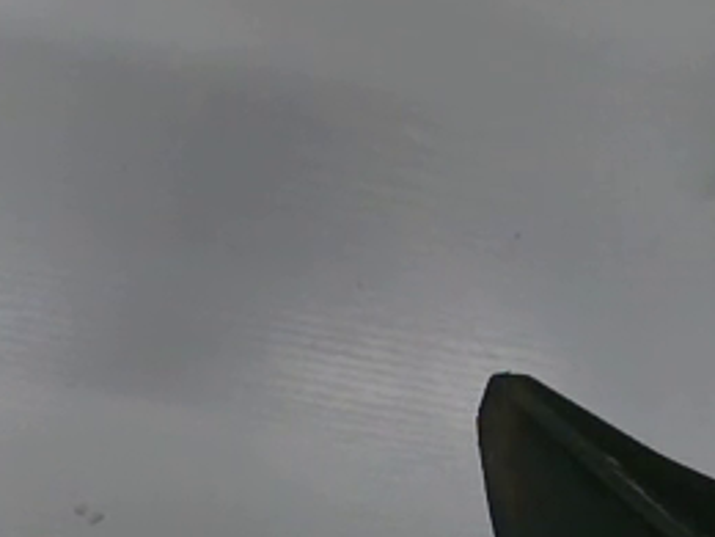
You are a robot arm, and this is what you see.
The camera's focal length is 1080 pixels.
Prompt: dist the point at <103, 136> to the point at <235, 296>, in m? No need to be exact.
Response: Around 0.06 m

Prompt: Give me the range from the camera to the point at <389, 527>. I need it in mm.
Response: Around 331 mm

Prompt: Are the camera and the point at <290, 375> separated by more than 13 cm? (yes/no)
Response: Yes

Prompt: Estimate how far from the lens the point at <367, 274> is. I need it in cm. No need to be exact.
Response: Around 30 cm

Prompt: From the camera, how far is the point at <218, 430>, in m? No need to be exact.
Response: Around 0.30 m

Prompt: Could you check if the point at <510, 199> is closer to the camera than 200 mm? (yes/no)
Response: No

